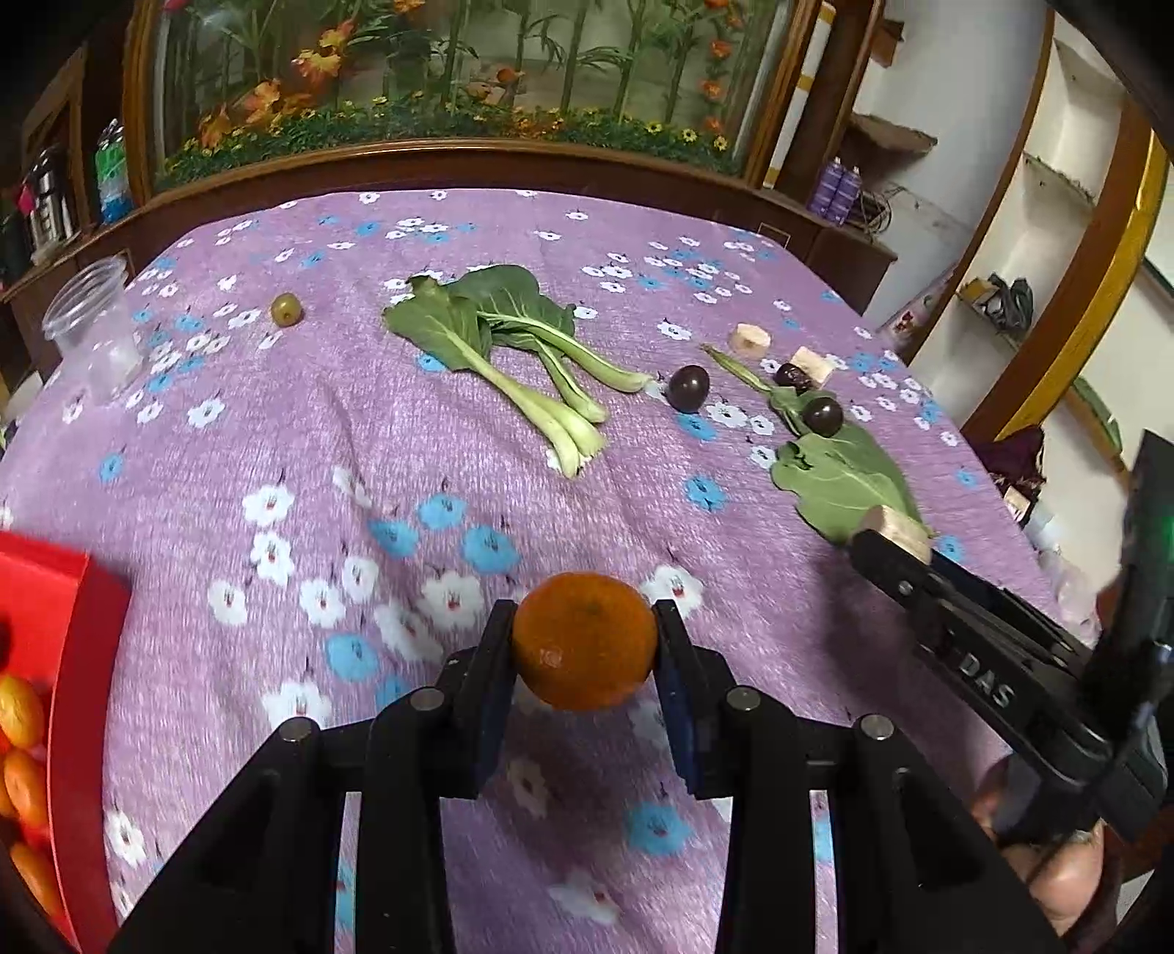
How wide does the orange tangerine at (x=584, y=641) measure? 3.4 centimeters
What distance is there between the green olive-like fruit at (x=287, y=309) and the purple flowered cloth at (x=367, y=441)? 14.3 centimeters
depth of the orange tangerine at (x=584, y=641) 9.6 centimeters
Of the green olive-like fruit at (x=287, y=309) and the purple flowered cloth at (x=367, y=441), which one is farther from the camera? the green olive-like fruit
